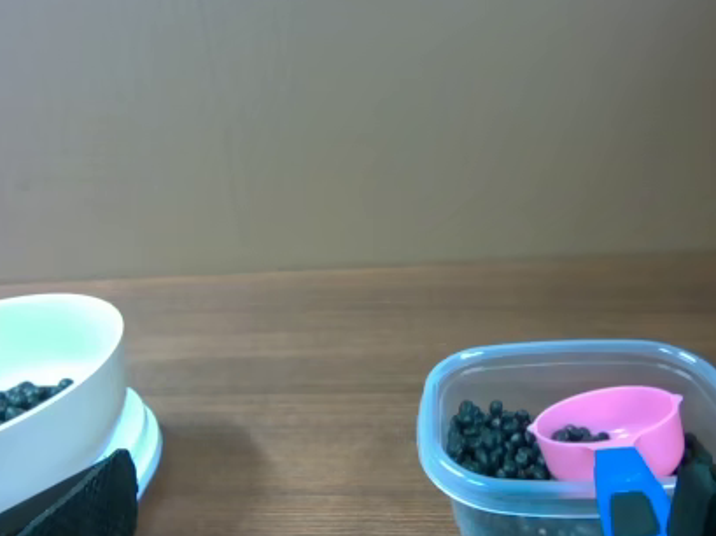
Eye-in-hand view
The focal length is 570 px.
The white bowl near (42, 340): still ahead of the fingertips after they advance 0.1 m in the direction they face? yes
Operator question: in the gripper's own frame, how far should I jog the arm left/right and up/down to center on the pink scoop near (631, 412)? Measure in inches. To center the pink scoop near (631, 412) on the tool axis, the gripper moves 4.8 in right and 5.1 in down.
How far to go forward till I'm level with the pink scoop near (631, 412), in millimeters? I'd say 190 mm.
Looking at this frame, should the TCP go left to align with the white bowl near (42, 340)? yes
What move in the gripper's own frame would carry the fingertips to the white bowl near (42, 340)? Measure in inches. The gripper should go 9.9 in left, 4.8 in down and 10.0 in forward.
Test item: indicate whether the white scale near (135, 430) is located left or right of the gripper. From what I can see, left.
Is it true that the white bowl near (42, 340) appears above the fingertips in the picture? Yes.
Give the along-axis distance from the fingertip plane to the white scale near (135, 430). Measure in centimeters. 20.3 cm or so.
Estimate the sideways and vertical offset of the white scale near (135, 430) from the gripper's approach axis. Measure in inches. Go 6.7 in left and 6.1 in down.
